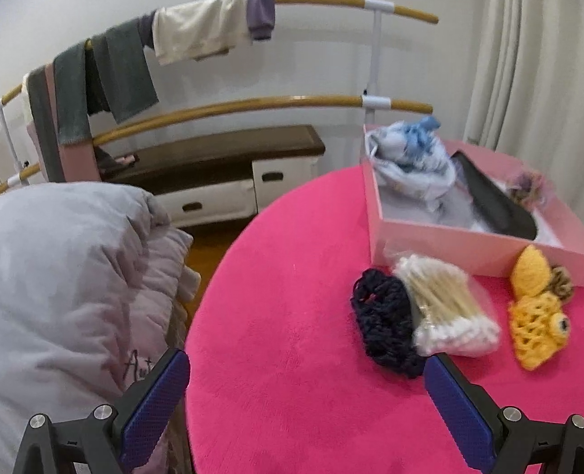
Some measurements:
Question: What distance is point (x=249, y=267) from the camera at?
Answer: Approx. 23.1 cm

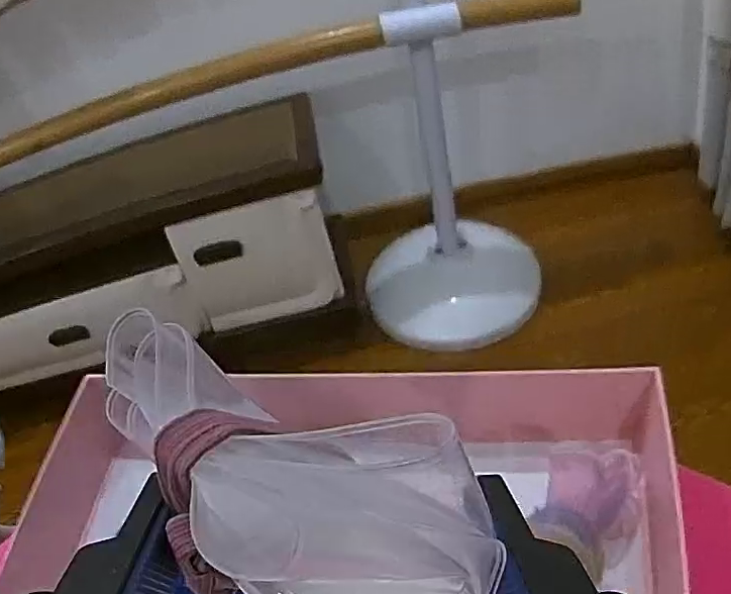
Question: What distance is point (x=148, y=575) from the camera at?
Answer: Approx. 8.6 cm

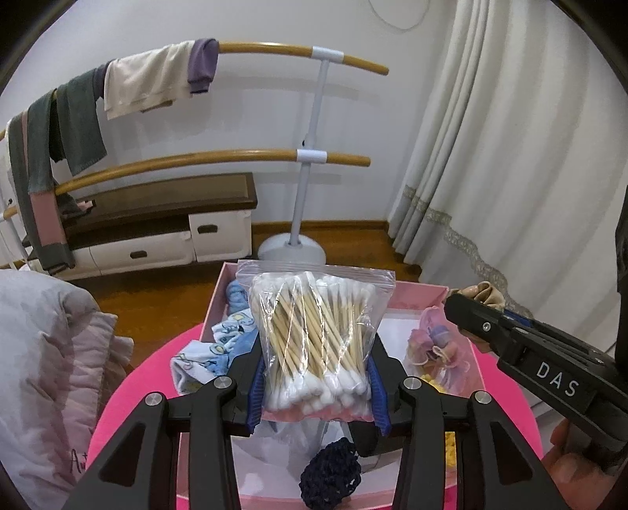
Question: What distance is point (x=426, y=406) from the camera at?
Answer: Approx. 6.2 cm

